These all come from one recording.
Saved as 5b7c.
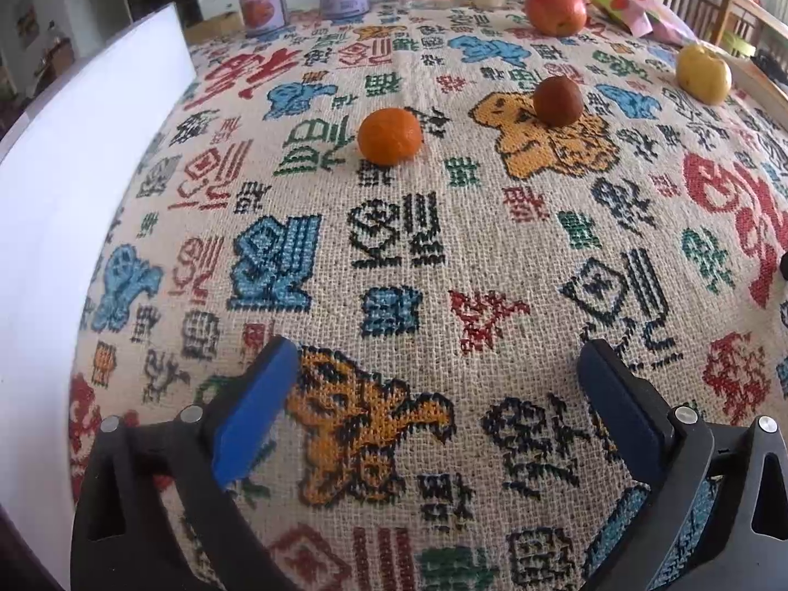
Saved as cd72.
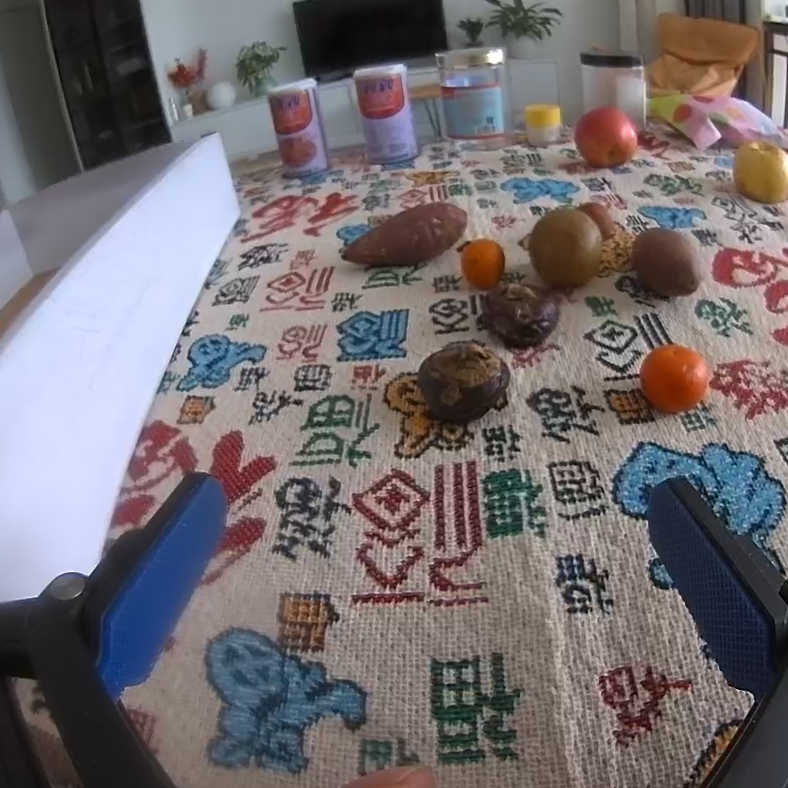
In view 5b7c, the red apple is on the right.
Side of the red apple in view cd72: right.
